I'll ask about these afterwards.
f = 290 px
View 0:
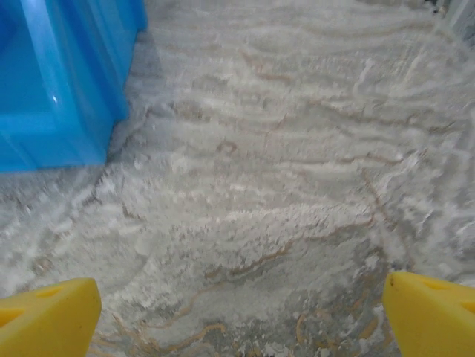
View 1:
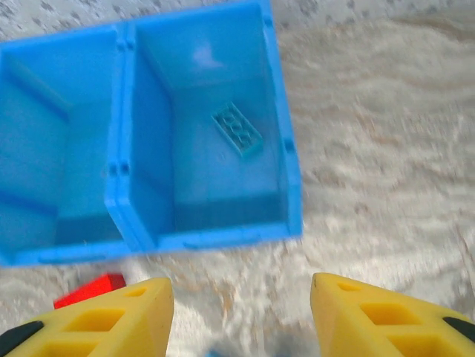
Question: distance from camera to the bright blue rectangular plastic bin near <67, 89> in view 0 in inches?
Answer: Approximately 5.6 inches.

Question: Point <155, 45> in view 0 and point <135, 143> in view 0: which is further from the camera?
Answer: Point <155, 45> in view 0.

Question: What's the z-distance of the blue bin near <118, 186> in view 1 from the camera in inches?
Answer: Approximately 9.6 inches.

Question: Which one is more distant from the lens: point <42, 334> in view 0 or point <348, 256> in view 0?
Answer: Point <348, 256> in view 0.

